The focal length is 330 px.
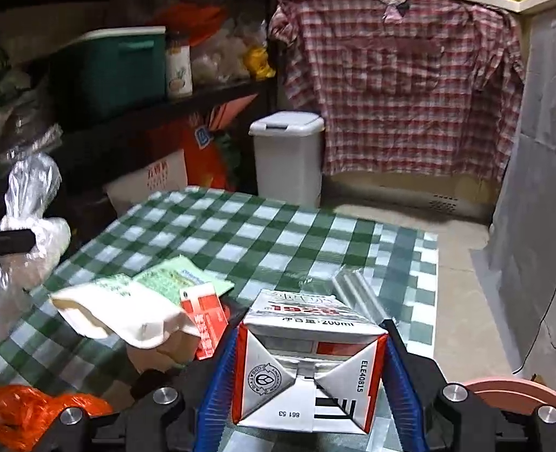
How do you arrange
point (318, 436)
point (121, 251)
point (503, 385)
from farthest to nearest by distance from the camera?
point (121, 251) > point (503, 385) > point (318, 436)

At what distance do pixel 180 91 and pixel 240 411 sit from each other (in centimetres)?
71.1

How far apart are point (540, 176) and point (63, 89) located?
0.985 meters

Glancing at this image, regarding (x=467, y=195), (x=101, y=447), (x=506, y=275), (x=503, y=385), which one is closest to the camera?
(x=101, y=447)

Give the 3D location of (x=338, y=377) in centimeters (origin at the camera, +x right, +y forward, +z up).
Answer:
(1.7, 8.9, -4.4)

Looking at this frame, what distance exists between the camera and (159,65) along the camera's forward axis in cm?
59.8

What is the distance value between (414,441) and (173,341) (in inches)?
8.32

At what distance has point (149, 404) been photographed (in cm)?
6.8

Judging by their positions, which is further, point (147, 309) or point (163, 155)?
point (163, 155)

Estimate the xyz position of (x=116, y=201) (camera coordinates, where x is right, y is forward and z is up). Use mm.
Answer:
(-315, 593, 51)

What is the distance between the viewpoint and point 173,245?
44.1 cm

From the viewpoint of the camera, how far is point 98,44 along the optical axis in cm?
43.2

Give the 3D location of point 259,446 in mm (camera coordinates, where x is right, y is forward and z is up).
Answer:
(-16, 200, -156)

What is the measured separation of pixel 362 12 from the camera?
2.853 ft

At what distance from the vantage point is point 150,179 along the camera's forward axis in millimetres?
662

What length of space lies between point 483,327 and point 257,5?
47.05 inches

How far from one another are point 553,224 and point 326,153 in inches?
28.26

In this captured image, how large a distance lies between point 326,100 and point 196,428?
3.520 ft

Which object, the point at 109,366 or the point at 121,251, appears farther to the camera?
the point at 121,251

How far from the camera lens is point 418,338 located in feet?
0.923

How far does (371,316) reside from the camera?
309 millimetres

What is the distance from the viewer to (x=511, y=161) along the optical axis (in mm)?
816

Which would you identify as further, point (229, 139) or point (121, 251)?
point (229, 139)
